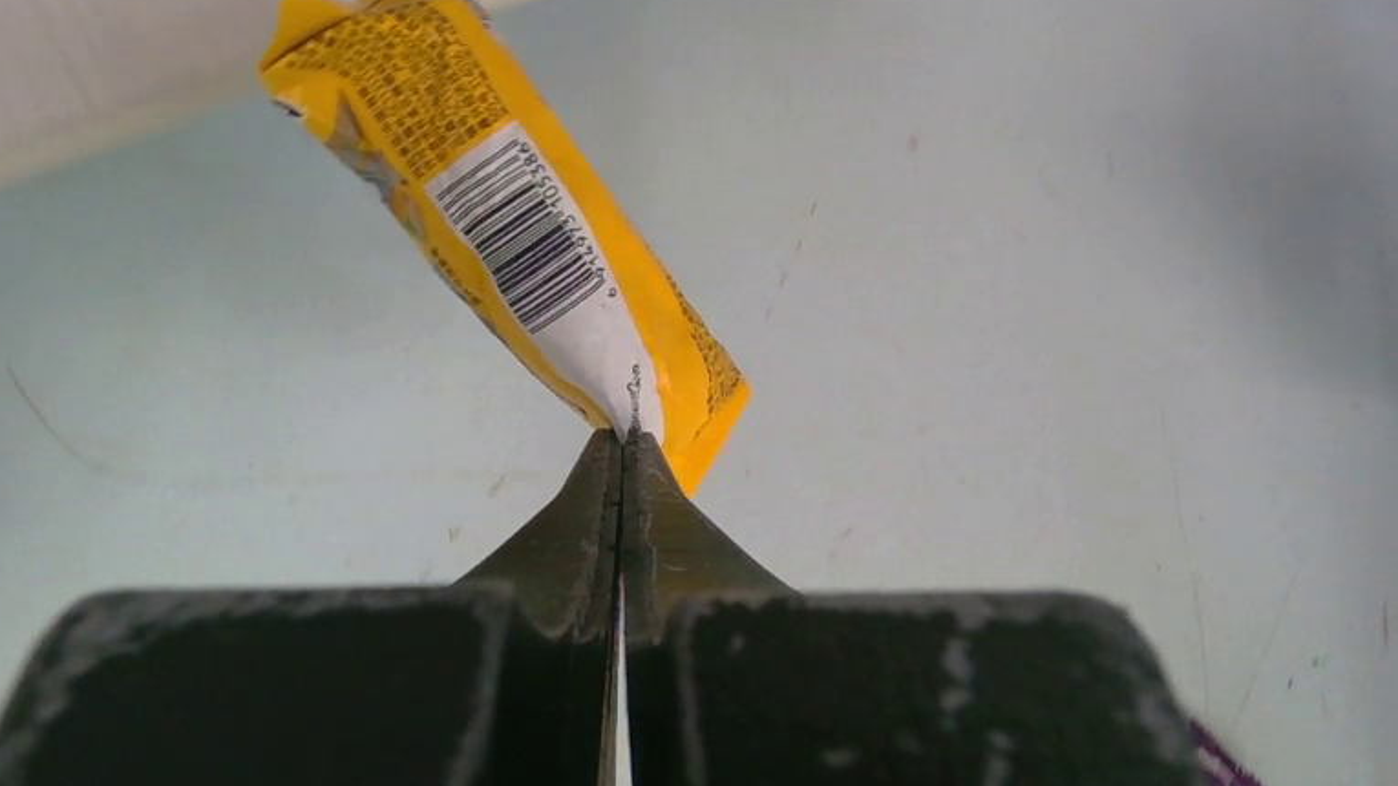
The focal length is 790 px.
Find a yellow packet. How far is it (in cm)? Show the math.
Position in the image: (399, 79)
Edge pixels: (448, 281), (582, 155)
Apparent size = sqrt((582 - 448)^2 + (281 - 155)^2) = 184 px
True size ≈ 3.2 cm
Distance = focal length * true size / apparent size = 790 * 3.2 / 184 = 13.7 cm
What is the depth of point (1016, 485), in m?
0.314
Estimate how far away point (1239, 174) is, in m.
0.377
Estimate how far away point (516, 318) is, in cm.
13.6
